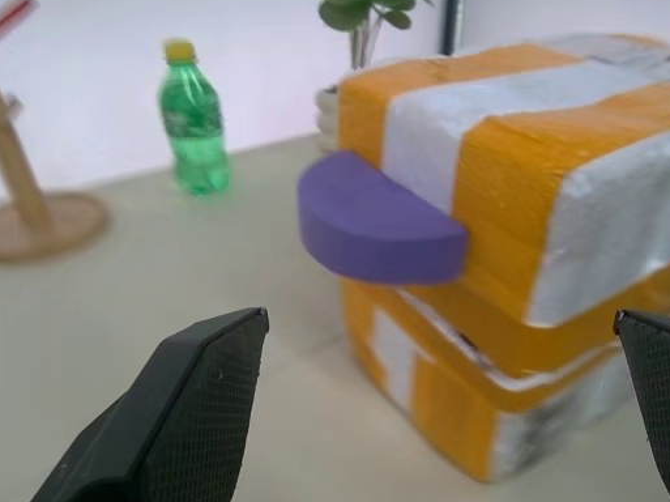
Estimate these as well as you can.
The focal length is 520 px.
> How far from the camera would you say the bottle located at (191, 110) is?
about 57.0 centimeters
> The bottle located at (191, 110): how wide?
about 6.3 centimeters
> Compute the real length of the bottle located at (191, 110).
about 16.9 centimeters
